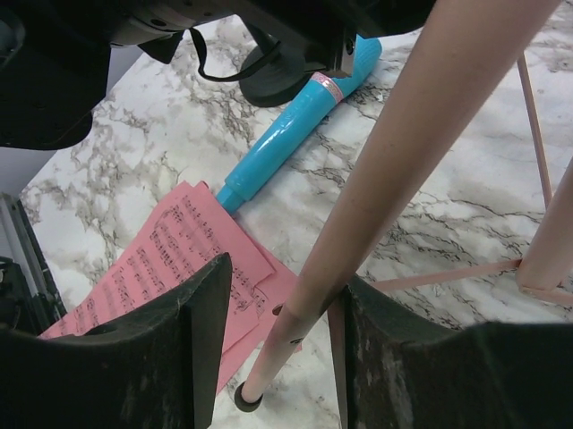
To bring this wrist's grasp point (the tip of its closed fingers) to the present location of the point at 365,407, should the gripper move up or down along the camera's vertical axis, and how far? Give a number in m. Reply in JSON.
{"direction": "down", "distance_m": 0.019}

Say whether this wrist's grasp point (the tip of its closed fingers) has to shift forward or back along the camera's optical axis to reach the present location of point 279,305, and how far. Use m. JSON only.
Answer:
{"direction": "forward", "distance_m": 0.140}

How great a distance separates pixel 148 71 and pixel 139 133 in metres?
0.136

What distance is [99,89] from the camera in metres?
0.160

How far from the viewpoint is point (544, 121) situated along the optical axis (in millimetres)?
263

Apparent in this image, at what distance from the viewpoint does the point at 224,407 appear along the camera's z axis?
0.918 ft

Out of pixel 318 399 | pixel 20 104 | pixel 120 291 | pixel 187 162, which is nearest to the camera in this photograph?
pixel 20 104

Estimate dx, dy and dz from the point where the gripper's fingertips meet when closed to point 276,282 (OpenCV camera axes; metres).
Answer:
(-0.006, 0.038, 0.156)

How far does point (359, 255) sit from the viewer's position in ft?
0.325

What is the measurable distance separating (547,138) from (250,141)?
10.80 inches

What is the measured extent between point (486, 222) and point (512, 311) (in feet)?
0.208

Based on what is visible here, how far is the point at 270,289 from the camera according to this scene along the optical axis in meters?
0.304

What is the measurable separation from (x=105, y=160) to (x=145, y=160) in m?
0.091

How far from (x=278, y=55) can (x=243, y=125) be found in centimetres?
9.1

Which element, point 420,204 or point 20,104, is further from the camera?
point 420,204

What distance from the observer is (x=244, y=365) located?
28.6 centimetres

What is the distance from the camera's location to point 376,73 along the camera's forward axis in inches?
14.02

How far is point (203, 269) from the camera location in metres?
0.127

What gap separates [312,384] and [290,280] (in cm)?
8.4

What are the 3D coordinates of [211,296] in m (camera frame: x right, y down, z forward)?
(-0.025, 0.026, 0.114)

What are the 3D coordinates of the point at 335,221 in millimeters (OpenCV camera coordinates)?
(13, 1, 97)

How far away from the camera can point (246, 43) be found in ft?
1.575

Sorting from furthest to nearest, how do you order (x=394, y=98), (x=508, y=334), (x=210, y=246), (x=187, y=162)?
(x=187, y=162) > (x=210, y=246) > (x=394, y=98) > (x=508, y=334)

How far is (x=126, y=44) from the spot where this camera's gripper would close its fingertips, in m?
0.127

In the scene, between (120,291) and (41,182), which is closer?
(120,291)

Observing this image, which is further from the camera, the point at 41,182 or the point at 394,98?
the point at 41,182

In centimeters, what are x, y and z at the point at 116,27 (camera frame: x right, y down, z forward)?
(-7.4, -8.1, 14.8)
